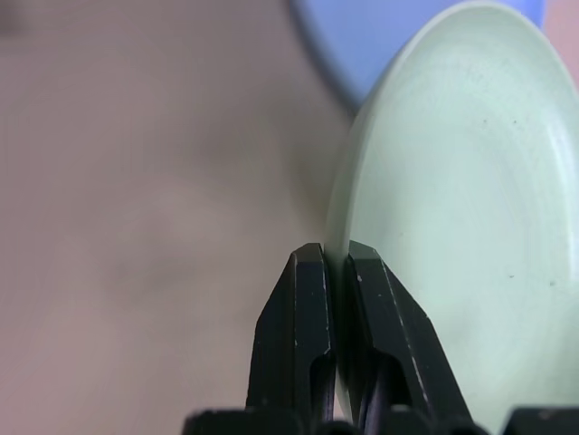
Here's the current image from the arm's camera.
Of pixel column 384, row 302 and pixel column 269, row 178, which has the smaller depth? Pixel column 384, row 302 is closest.
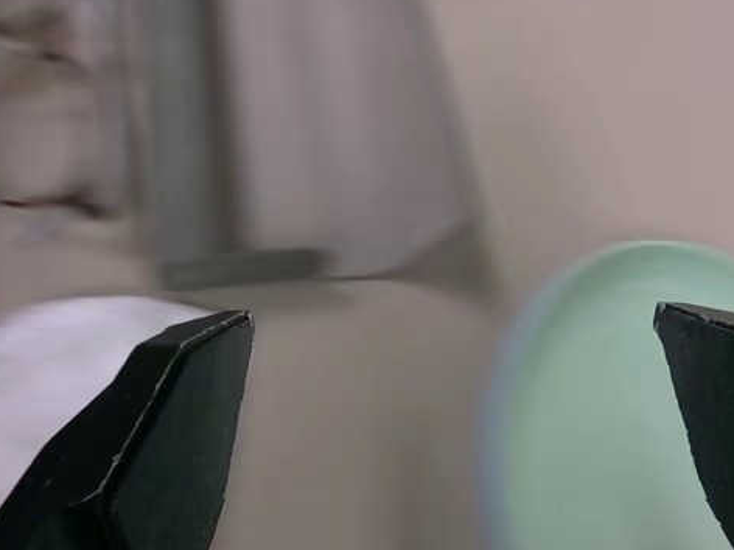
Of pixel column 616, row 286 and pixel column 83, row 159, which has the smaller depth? Pixel column 83, row 159 is closest.
